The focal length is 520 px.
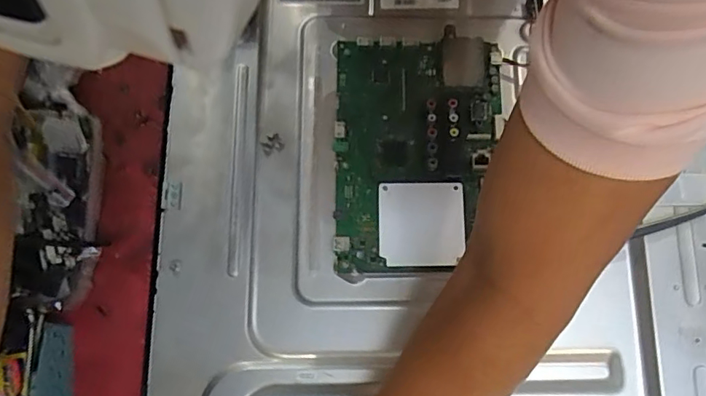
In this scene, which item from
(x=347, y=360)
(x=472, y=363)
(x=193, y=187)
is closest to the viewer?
(x=472, y=363)

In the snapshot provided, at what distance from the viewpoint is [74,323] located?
0.46 metres

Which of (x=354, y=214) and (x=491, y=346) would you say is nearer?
(x=491, y=346)

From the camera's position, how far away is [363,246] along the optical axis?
453mm

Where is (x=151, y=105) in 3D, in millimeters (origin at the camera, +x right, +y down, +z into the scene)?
(-191, -87, 530)

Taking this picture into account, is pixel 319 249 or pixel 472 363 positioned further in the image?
pixel 319 249

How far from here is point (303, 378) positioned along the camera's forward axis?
433 millimetres

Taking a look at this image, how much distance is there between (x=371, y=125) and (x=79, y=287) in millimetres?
283

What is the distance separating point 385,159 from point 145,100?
0.791ft

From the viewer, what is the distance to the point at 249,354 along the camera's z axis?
443 millimetres

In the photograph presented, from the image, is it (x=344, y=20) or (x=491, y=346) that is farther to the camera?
(x=344, y=20)

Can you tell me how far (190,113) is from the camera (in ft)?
1.66

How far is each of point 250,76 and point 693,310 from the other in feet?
1.48

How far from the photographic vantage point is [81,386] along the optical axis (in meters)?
0.45

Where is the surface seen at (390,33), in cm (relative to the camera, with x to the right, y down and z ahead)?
(3.8, -15.6, 51.3)

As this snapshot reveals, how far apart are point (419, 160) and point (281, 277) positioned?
161 mm

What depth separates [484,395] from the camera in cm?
28.2

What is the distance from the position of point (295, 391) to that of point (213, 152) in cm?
22.7

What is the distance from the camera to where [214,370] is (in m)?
0.44

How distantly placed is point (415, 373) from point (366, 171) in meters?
0.21

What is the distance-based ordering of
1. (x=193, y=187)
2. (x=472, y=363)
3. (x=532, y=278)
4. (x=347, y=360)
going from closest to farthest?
(x=532, y=278), (x=472, y=363), (x=347, y=360), (x=193, y=187)

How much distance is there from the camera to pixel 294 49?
0.53 m

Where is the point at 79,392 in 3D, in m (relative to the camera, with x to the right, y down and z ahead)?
(-0.230, 0.165, 0.452)
